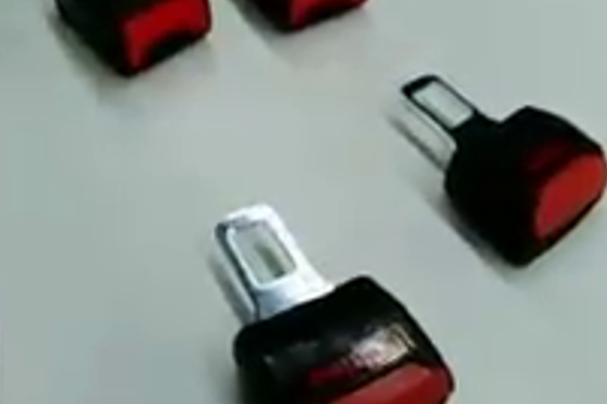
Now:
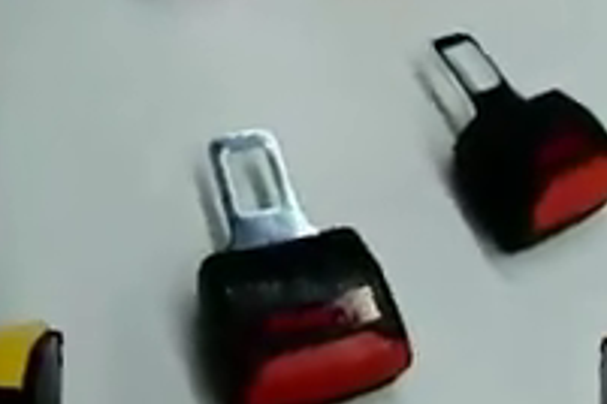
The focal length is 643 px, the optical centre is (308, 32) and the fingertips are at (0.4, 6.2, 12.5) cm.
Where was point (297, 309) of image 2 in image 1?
[334, 361]
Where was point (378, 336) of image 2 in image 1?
[418, 367]
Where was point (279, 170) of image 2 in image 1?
[285, 239]
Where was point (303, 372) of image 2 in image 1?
out of view
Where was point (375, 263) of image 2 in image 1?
[397, 302]
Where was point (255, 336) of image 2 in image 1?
[300, 395]
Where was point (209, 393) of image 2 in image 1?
out of view
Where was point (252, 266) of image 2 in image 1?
[282, 332]
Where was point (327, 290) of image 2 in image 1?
[358, 337]
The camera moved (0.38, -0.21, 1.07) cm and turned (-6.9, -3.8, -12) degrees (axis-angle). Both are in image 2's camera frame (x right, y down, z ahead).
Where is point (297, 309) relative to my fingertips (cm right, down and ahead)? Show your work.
Match in image 1: (334, 361)
Lens distortion: too large to triangulate
Depth by eye ≈ 15.8 cm
Right of the camera ≈ -0.3 cm
Down from the camera ≈ 7.3 cm
From the fingertips = (right, down, depth) - fingertips = (-0.3, 7.3, 15.8) - (0.4, 6.2, 12.5) = (-0.7, 1.1, 3.3) cm
Between the fingers? no
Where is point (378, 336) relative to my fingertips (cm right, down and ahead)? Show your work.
Match in image 1: (418, 367)
Lens distortion: too large to triangulate
Depth by eye ≈ 15.8 cm
Right of the camera ≈ 1.9 cm
Down from the camera ≈ 8.2 cm
From the fingertips = (right, down, depth) - fingertips = (1.9, 8.2, 15.8) - (0.4, 6.2, 12.5) = (1.5, 2.0, 3.3) cm
Between the fingers? no
